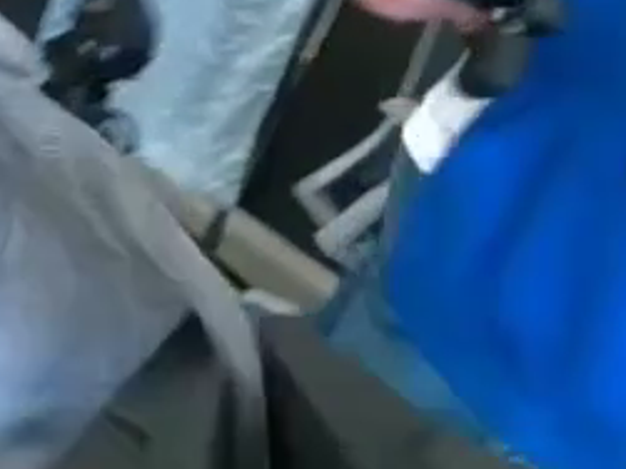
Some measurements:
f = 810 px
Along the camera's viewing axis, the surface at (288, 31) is 2.5 metres out.
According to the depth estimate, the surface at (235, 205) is 2.8 metres from the camera.
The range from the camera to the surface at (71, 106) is 0.8 metres.
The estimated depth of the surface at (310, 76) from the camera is 2.5 metres.
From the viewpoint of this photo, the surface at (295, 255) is 2.7 metres away.
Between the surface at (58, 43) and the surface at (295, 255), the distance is 1.9 metres.
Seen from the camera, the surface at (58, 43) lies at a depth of 0.8 metres.
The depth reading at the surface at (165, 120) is 2.8 metres.
